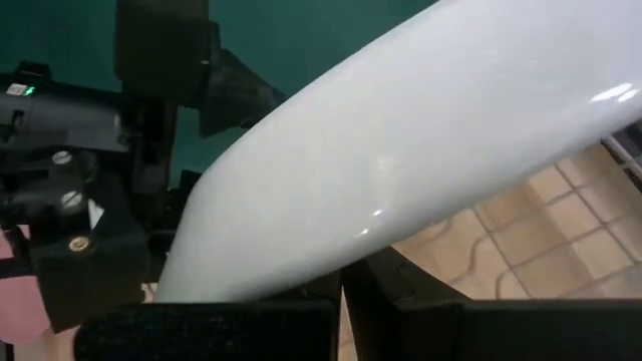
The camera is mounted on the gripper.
Along the viewing direction, how far away is the point at (x=38, y=88), in meters?
Answer:
0.147 meters, roughly.
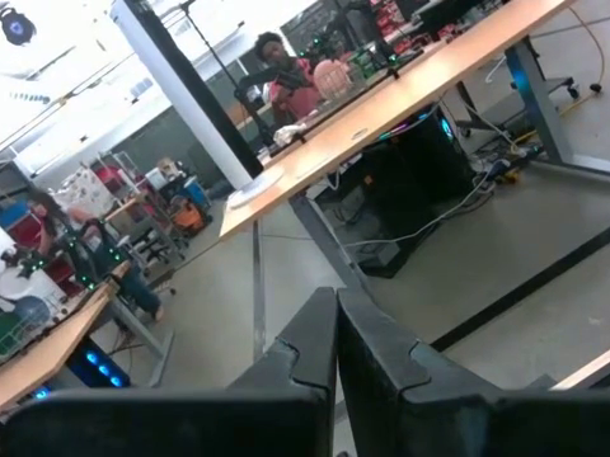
Along the viewing direction, how far away is the point at (x=393, y=36), in meters?
Answer:
2.586 meters, roughly.
